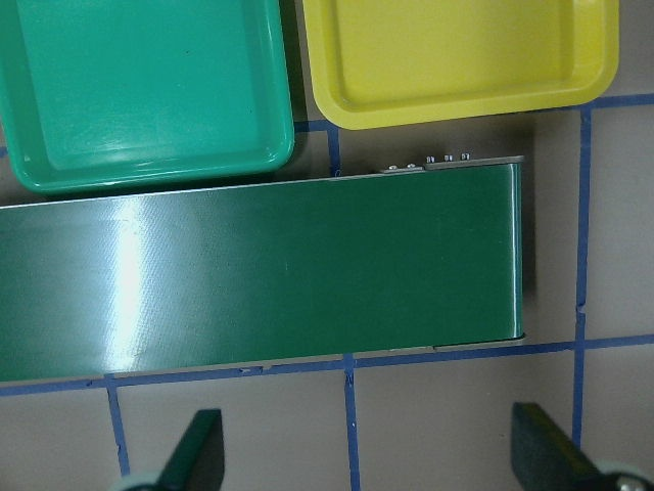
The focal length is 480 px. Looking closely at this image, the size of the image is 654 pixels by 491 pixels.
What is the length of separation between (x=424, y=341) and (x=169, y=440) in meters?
0.294

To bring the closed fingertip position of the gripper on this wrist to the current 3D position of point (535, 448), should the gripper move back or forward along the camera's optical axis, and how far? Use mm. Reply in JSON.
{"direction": "back", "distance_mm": 32}

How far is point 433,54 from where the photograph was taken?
427 mm

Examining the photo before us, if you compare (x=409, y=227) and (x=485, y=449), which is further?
(x=485, y=449)

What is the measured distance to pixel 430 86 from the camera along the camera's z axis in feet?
1.418

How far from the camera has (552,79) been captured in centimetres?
43.1

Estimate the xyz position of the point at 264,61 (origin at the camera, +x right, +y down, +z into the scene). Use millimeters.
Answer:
(-58, -163, 423)

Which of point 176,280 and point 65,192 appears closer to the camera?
point 176,280

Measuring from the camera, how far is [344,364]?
48.4 centimetres

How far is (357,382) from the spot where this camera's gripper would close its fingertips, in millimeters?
340

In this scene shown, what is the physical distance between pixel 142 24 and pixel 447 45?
27.0cm

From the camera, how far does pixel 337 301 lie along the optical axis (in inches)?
15.68

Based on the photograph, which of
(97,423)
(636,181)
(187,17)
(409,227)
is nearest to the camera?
(409,227)

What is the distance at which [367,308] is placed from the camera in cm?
40.0

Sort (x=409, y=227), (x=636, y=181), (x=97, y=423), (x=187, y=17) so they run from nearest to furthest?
(x=409, y=227) → (x=187, y=17) → (x=636, y=181) → (x=97, y=423)

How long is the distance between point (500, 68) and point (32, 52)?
1.375 ft

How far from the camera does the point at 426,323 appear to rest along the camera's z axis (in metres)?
0.402

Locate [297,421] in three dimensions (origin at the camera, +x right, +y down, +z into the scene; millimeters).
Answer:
(-33, 184, 497)

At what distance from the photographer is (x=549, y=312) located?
0.478 meters

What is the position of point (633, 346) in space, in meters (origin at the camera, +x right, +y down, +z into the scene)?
(0.313, 0.104, 0.487)

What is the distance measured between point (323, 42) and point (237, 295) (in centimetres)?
22.4

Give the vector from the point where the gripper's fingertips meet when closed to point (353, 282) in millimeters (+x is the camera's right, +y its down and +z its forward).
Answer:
(8, -27, 235)

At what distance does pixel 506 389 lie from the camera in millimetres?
494

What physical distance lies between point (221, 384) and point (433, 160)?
0.306 meters

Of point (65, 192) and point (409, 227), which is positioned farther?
point (65, 192)

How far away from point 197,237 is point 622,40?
0.415m

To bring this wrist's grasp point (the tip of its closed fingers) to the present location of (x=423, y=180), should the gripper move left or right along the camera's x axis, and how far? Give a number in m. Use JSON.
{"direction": "right", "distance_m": 0.064}
